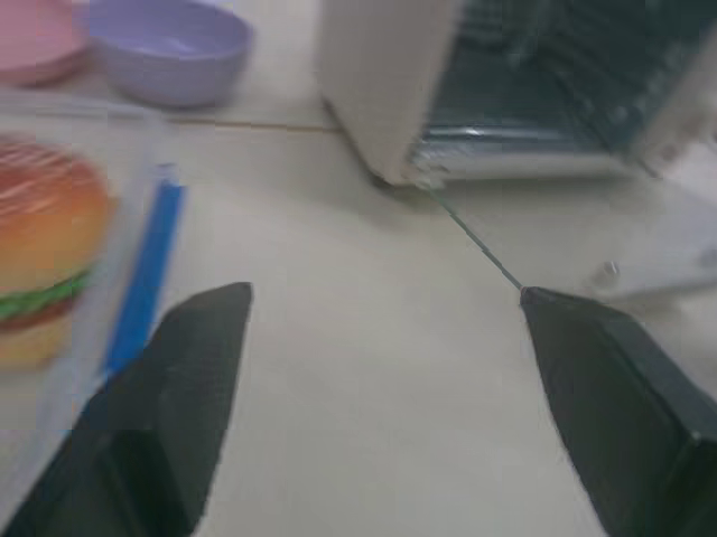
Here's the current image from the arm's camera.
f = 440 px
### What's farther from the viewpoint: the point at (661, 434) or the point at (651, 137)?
point at (651, 137)

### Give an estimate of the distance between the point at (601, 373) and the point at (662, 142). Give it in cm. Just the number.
37.7

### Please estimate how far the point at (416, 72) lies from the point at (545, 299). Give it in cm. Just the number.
19.5

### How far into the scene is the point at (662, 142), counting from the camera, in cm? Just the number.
35.8

